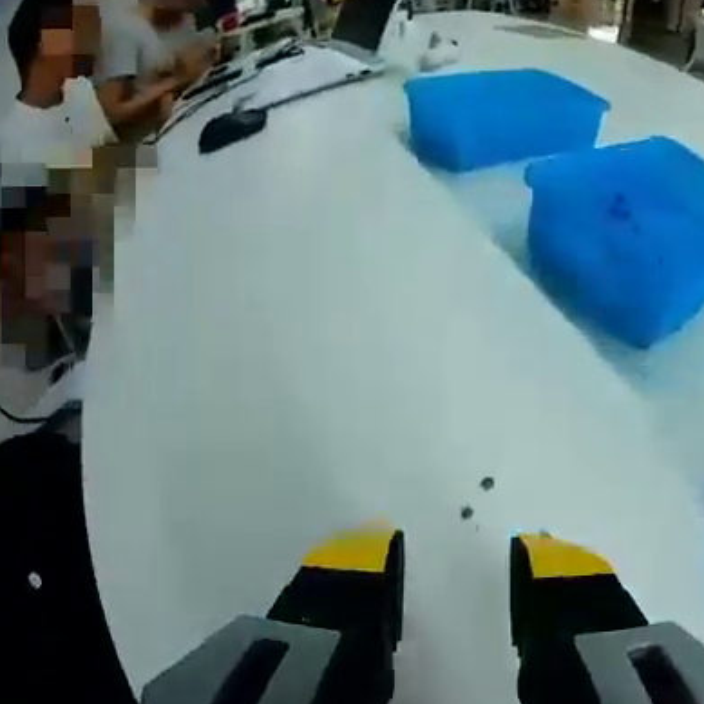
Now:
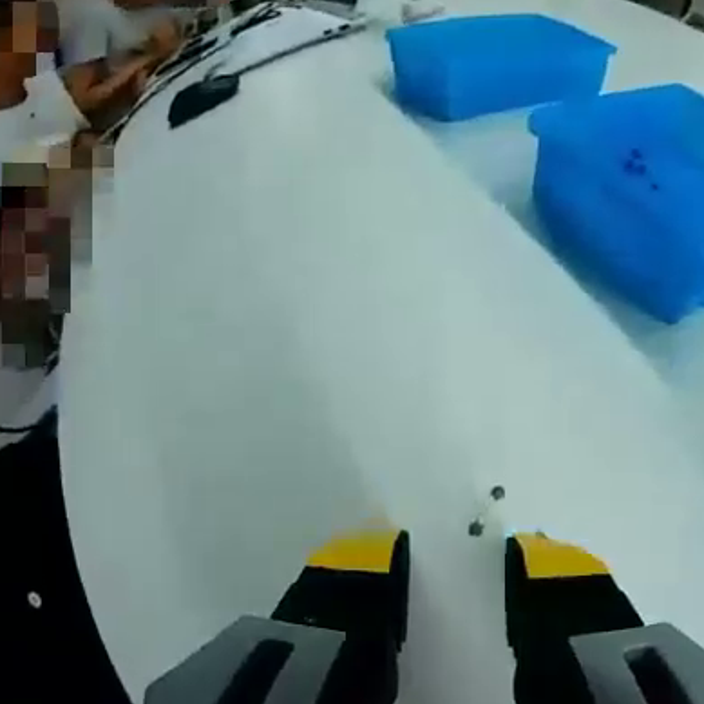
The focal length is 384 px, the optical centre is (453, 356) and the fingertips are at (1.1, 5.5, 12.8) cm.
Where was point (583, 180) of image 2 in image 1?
[572, 224]
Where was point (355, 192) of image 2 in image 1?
[372, 231]
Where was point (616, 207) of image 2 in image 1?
[599, 246]
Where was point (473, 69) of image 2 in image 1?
[481, 122]
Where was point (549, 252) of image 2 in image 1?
[539, 287]
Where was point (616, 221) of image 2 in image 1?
[596, 260]
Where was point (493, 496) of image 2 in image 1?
[482, 488]
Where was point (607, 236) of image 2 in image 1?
[590, 272]
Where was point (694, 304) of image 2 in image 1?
[666, 329]
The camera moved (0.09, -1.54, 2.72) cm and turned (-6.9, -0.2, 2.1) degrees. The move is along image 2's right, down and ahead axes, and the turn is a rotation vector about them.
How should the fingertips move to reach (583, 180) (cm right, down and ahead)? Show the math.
Match in image 1: (572, 224)
Lens distortion: too large to triangulate
Estimated depth ≈ 15.7 cm
Right of the camera ≈ 6.0 cm
Down from the camera ≈ -8.1 cm
Offset = (right, down, depth) - fingertips = (6.0, -8.1, 15.7) - (1.1, 5.5, 12.8) = (4.9, -13.6, 2.9) cm
Would the fingertips close on that exact spot? no
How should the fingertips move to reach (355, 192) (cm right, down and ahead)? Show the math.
Match in image 1: (372, 231)
Lens distortion: too large to triangulate
Estimated depth ≈ 21.1 cm
Right of the camera ≈ -5.9 cm
Down from the camera ≈ -9.8 cm
Offset = (right, down, depth) - fingertips = (-5.9, -9.8, 21.1) - (1.1, 5.5, 12.8) = (-7.0, -15.3, 8.3) cm
Would the fingertips close on that exact spot? no
